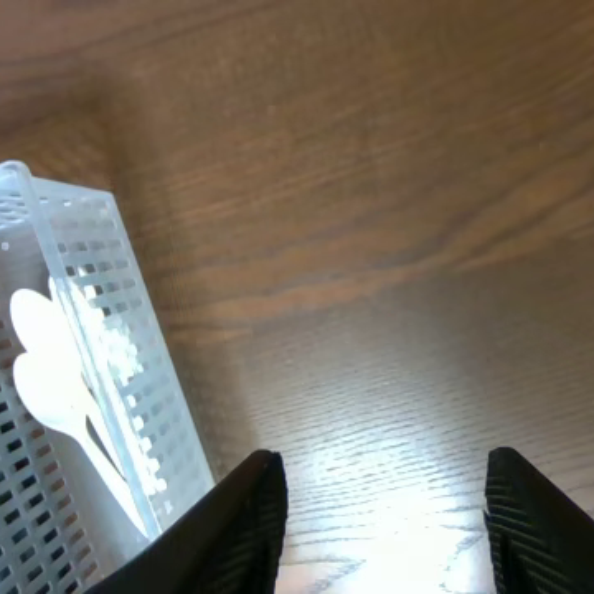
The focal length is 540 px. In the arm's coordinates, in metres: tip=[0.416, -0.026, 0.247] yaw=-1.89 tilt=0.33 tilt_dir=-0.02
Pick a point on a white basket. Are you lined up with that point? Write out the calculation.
White basket: at (2, 230)
Going straight down, the gripper lands at: (417, 304)
Error right in the picture ≈ -0.284 m
Error up in the picture ≈ 0.047 m
Picture right, in the arm's axes = (cos(yaw), sin(yaw)) = (cos(-1.89), sin(-1.89)) = (-0.314, -0.949)
Picture up, in the arm's axes = (-sin(yaw), cos(yaw)) = (0.949, -0.314)
Move = error right * picture right + error up * picture up = -0.284 * (-0.314, -0.949) + 0.047 * (0.949, -0.314) = (0.134, 0.255) m
Goal = tip + move = (0.416, -0.026) + (0.134, 0.255) = (0.550, 0.229) m
Distance to move = sqrt(0.134^2 + 0.255^2) = 0.288 m
Lined up (within 0.02 m)? 0.288 >= 0.02, so no
